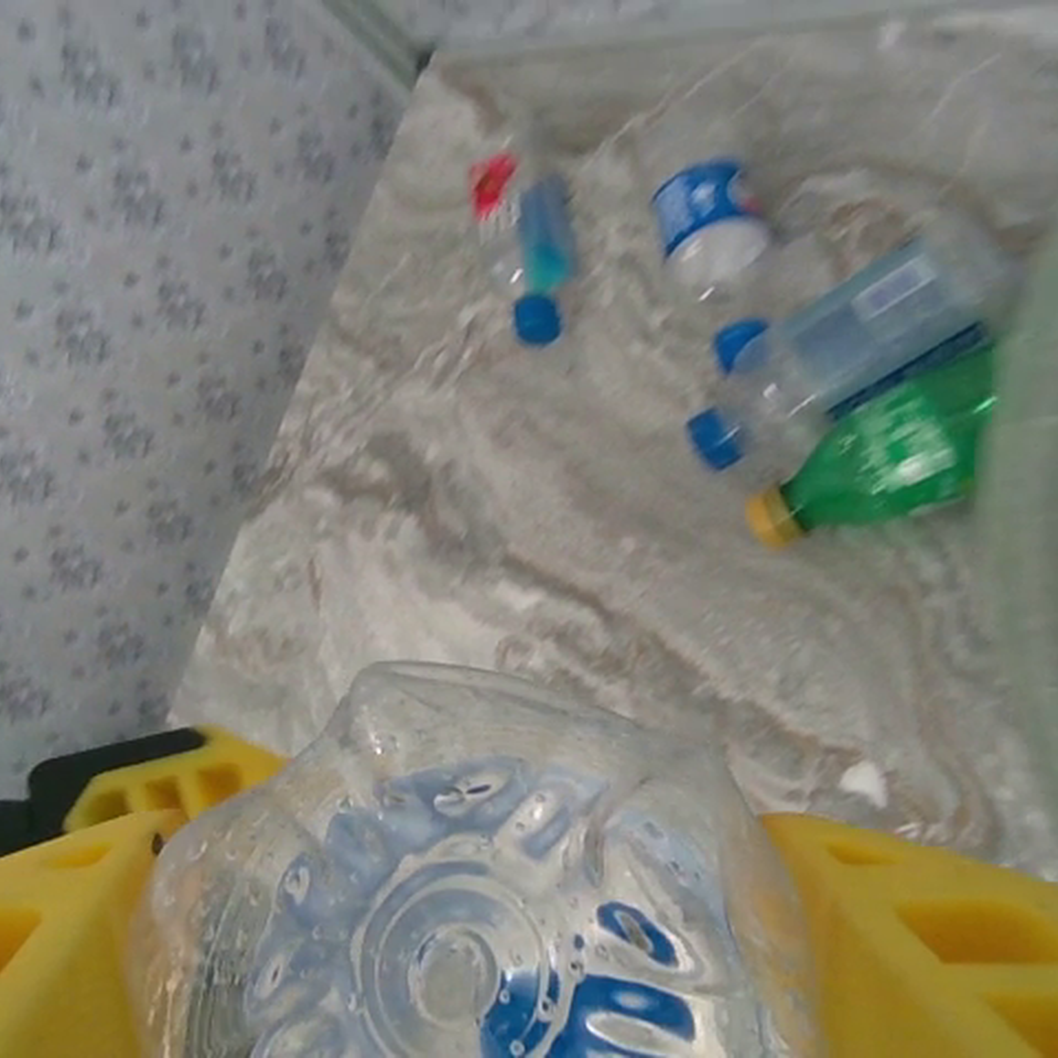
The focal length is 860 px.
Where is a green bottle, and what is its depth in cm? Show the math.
Location: (900, 452)
Endpoints: (858, 409), (904, 514)
Apparent size = sqrt((904 - 858)^2 + (514 - 409)^2) = 115 px
Physical size: about 5.1 cm
Depth = focal length * physical size / apparent size = 860 * 5.1 / 115 = 38.1 cm
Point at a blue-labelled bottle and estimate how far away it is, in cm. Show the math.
Location: (519, 192)
Endpoints: (481, 253), (573, 239)
Apparent size = sqrt((573 - 481)^2 + (253 - 239)^2) = 93 px
Physical size: about 6.2 cm
Depth = focal length * physical size / apparent size = 860 * 6.2 / 93 = 57.3 cm
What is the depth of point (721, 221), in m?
0.465
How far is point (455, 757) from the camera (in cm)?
9.2
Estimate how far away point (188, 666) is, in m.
0.735
